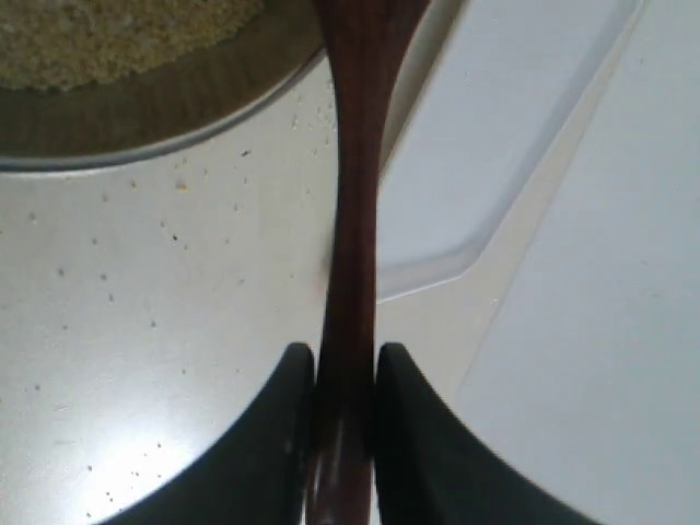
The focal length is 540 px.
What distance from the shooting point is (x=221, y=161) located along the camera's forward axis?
20.8 cm

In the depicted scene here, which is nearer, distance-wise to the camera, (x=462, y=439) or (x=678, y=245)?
(x=462, y=439)

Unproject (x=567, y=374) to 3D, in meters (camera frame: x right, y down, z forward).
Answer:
(0.245, 0.151, 0.605)

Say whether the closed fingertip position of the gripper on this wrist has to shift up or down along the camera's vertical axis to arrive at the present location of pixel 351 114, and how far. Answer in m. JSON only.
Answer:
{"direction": "up", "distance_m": 0.056}

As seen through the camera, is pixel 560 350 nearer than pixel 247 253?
No

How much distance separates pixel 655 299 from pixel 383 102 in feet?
1.544

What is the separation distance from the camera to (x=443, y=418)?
0.086m

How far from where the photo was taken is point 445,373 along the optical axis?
65.2cm

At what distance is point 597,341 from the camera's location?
1.820 ft

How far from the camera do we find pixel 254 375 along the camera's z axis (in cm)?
32.9

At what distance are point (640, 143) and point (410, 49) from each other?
0.285 m

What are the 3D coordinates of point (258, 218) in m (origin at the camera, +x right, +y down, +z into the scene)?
(-0.040, -0.009, 0.244)

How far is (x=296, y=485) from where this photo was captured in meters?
0.077

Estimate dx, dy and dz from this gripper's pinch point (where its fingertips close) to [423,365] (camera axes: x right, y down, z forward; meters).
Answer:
(0.081, 0.102, 0.447)

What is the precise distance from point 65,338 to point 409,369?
160 millimetres

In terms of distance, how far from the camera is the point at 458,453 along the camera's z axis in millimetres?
76

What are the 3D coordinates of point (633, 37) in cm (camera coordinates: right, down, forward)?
(21.7, -15.2, 41.3)

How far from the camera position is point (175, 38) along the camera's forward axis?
0.116m

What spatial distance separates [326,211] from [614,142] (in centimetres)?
30.5

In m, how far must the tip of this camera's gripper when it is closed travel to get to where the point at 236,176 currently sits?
0.122

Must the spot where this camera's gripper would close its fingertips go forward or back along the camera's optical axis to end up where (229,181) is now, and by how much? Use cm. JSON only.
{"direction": "forward", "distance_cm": 9.7}

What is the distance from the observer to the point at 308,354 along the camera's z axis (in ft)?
0.356

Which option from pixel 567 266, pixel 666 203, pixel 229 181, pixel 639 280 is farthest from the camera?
pixel 567 266

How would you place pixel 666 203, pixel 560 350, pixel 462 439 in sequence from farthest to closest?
1. pixel 560 350
2. pixel 666 203
3. pixel 462 439

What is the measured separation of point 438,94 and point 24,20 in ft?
0.688

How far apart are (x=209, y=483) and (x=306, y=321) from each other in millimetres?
267

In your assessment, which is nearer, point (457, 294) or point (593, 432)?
point (457, 294)
